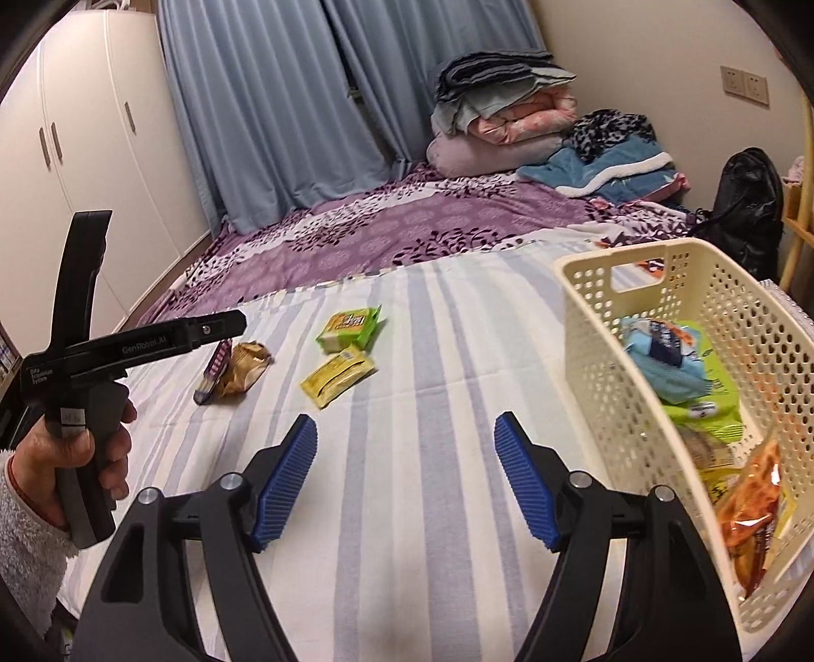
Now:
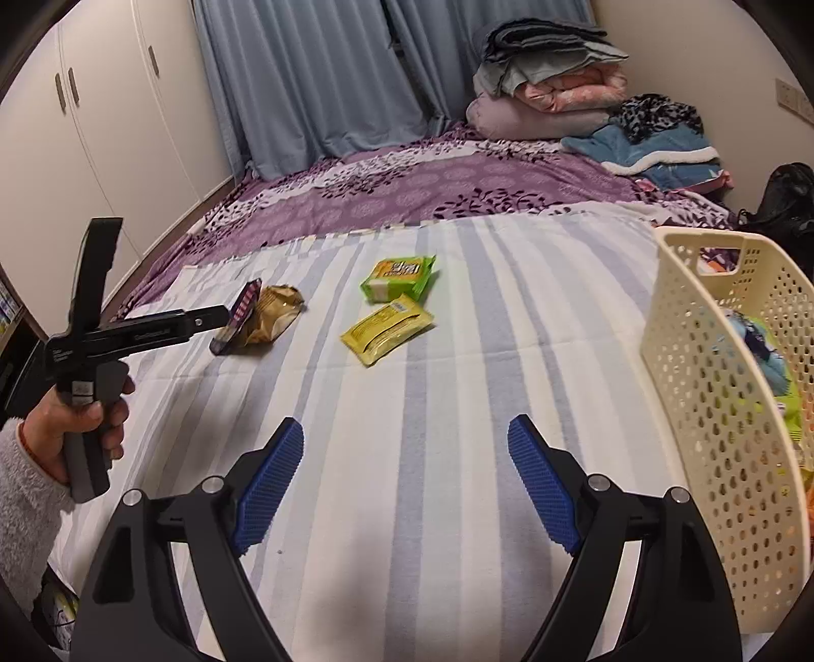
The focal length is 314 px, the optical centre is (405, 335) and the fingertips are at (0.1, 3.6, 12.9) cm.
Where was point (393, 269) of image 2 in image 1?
[343, 322]
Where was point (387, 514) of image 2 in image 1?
[334, 527]
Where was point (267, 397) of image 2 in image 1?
[242, 438]
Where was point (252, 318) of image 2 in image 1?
[226, 372]
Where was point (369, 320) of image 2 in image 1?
[323, 369]
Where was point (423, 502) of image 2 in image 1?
[361, 516]
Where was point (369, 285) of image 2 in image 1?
[323, 338]
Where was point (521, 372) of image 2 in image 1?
[448, 403]
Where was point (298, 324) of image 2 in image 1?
[267, 375]
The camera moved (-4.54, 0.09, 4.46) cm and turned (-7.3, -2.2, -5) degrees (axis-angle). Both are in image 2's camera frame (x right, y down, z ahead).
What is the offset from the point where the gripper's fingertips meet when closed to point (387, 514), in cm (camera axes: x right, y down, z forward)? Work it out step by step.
Same point in image 1: (334, 527)
Lens distortion: too large to triangulate
Depth by eye ~ 17.3 cm
Right of the camera ~ -1.1 cm
Down from the camera ~ 11.2 cm
From the fingertips = (right, down, depth) - fingertips = (-1.1, 11.2, 17.3) - (0.1, 3.6, 12.9) = (-1.2, 7.6, 4.4) cm
Between the fingers? no
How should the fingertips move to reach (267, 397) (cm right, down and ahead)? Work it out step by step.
Same point in image 1: (242, 438)
Lens distortion: too large to triangulate
Depth by eye ~ 26.9 cm
Right of the camera ~ -12.9 cm
Down from the camera ~ 5.8 cm
From the fingertips = (right, down, depth) - fingertips = (-12.9, 5.8, 26.9) - (0.1, 3.6, 12.9) = (-13.0, 2.2, 14.0) cm
Between the fingers? no
